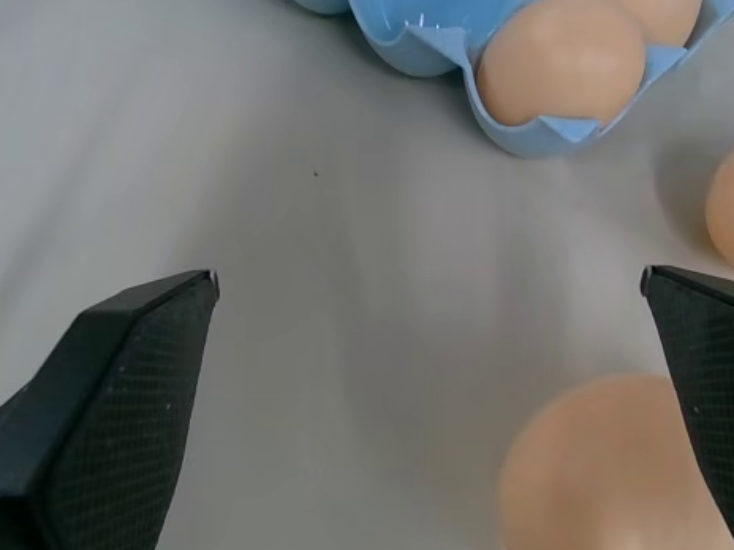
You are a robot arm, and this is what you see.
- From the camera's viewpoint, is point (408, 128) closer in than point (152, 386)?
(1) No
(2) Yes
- 1
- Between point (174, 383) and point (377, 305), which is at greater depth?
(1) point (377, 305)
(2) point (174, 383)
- 1
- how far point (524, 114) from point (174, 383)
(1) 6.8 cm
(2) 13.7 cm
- 2
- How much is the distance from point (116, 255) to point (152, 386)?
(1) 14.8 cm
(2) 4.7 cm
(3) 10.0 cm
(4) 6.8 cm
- 3
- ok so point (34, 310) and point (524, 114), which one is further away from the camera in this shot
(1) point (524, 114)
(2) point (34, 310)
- 1
